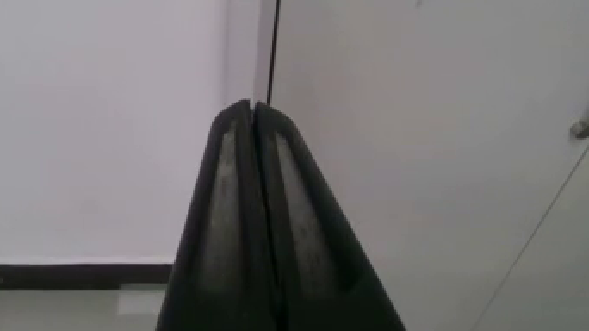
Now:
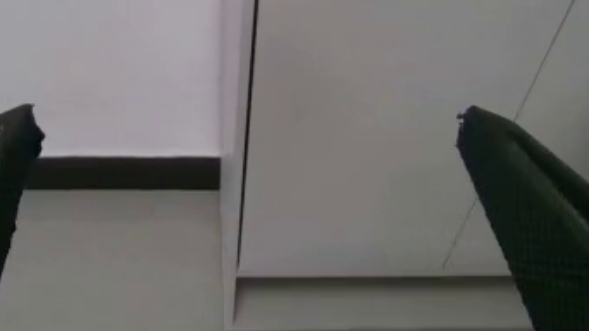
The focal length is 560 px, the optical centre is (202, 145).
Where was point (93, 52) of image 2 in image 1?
[102, 183]
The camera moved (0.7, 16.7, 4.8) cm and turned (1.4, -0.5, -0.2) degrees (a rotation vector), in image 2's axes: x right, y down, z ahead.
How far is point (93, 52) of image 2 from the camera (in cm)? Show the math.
In image 1: (102, 183)
Lens distortion: small
With the camera's turn undone = (102, 183) rotated by (-1.4, 0.5, 0.2) degrees = (107, 196)
Disparity in y = 196 - 52 = 144 px
Pixels from centre = 196 - 145 = 51 px
Depth = (focal length * move down - pixels from centre * move ahead) / disparity = (560 * 16.7 - 51 * 4.8) / 144 = (9352 - 244.8) / 144 = 9107.2 / 144 = 63.2 cm
